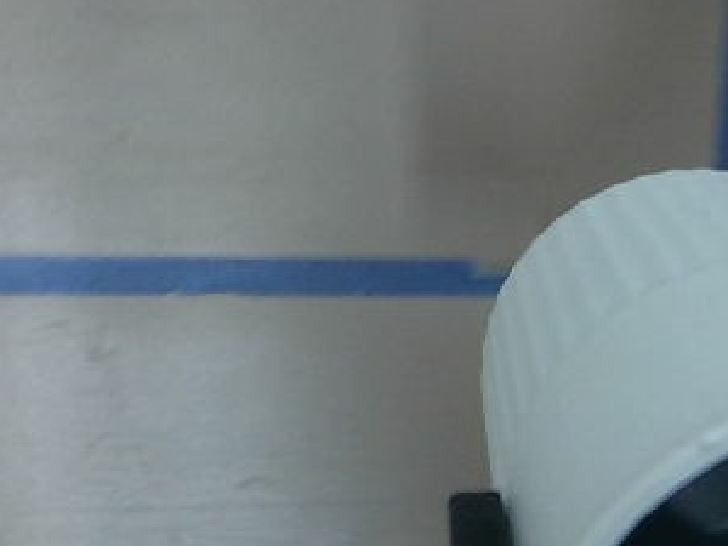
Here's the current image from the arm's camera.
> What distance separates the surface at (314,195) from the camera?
284 millimetres.
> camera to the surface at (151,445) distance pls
302 millimetres.
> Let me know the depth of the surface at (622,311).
155 millimetres.
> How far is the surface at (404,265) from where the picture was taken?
288 millimetres.
